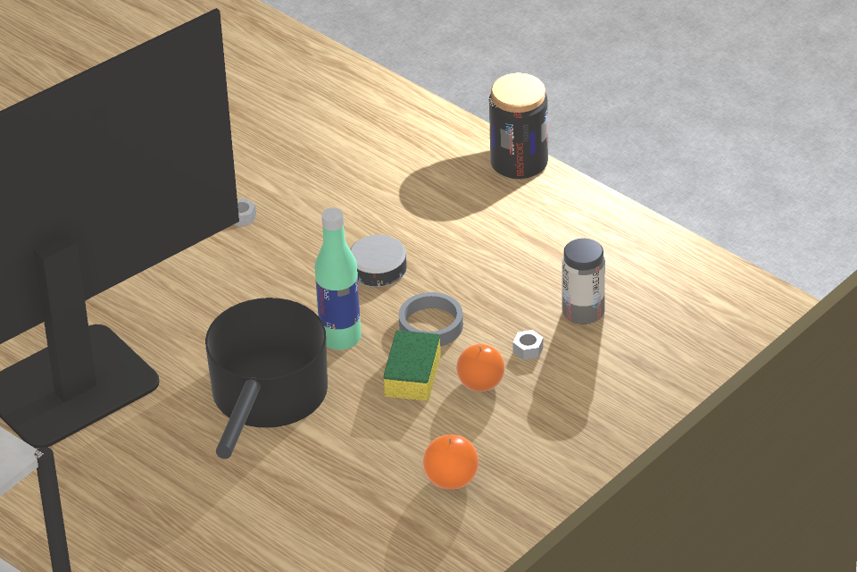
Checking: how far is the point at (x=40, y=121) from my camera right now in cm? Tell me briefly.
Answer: Maybe 435 cm.
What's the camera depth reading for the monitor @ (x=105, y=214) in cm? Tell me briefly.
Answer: About 453 cm from the camera.
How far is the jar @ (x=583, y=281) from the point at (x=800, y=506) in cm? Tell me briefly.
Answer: About 48 cm apart.
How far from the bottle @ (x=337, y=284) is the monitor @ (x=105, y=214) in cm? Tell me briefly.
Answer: Estimated: 35 cm.
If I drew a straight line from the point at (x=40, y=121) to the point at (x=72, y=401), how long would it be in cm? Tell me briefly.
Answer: 48 cm or so.
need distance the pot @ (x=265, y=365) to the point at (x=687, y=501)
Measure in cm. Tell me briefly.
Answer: Around 64 cm.
